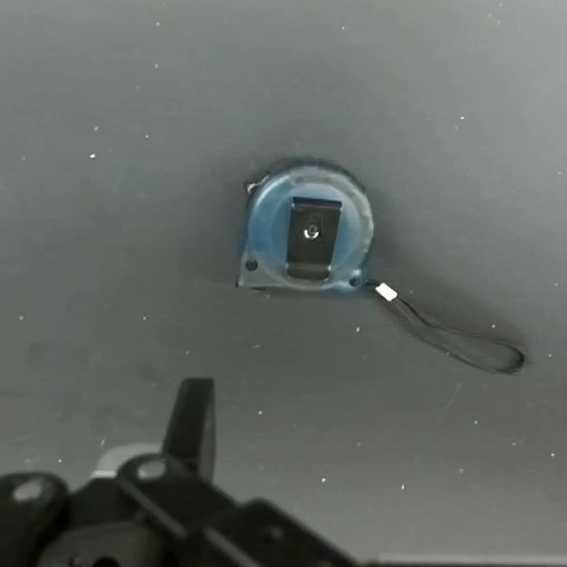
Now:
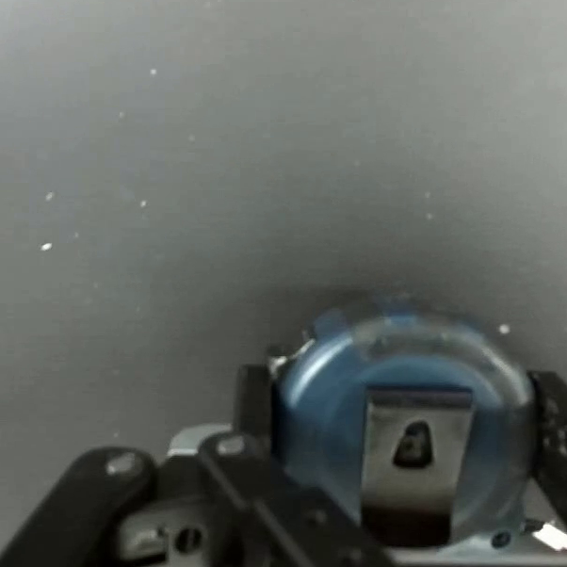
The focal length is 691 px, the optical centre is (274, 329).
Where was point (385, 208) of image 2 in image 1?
[275, 149]
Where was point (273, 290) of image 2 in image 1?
[213, 189]
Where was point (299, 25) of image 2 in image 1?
[233, 49]
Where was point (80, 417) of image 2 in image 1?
[104, 253]
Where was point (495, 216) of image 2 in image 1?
[332, 158]
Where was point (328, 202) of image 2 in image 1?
[244, 144]
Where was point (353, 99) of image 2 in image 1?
[260, 90]
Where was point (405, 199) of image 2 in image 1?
[285, 145]
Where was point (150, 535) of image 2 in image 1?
on the gripper
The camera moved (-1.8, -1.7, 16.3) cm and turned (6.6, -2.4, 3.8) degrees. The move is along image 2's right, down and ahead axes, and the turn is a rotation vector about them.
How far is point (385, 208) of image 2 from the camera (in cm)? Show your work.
In image 1: (275, 149)
Lens distortion: small
With the camera's turn undone = (275, 149) rotated by (-6.6, 2.4, -3.8) degrees = (295, 231)
Parallax in x = 295 - 385 = -90 px
Pixels from centre = 295 - 274 = 21 px
Depth = (focal length · move right - pixels from centre · move ahead) / parallax = (691 · (-1.8) - 21 · 16.3) / (-90) = (-1243.8 - 342.3) / (-90) = -1586.1 / (-90) = 17.6 cm
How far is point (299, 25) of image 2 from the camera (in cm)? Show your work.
In image 1: (233, 49)
Lens distortion: small
With the camera's turn undone = (233, 49) rotated by (-6.6, 2.4, -3.8) degrees = (248, 141)
Parallax in y = 141 - 25 = 116 px
Pixels from centre = 141 - 329 = -188 px
Depth = (focal length · move down - pixels from centre · move ahead) / parallax = (691 · (-1.7) - (-188) · 16.3) / 116 = (-1174.7 - (-3064.4)) / 116 = 1889.7 / 116 = 16.3 cm
